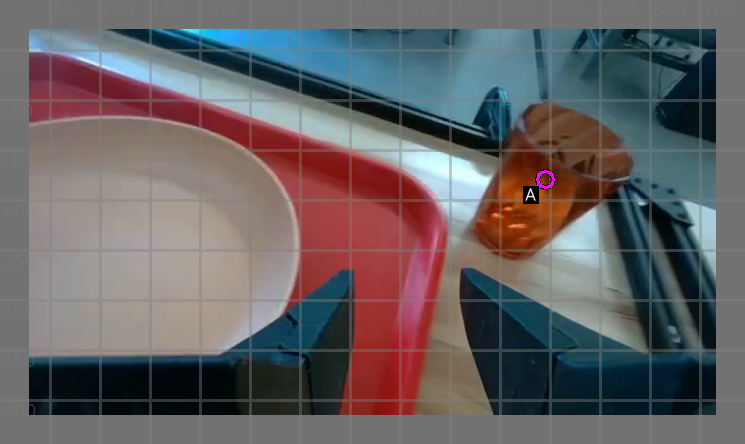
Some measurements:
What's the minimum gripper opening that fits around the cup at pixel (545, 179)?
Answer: I'd put it at 81 mm.
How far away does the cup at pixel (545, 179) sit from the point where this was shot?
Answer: 256 mm or so.
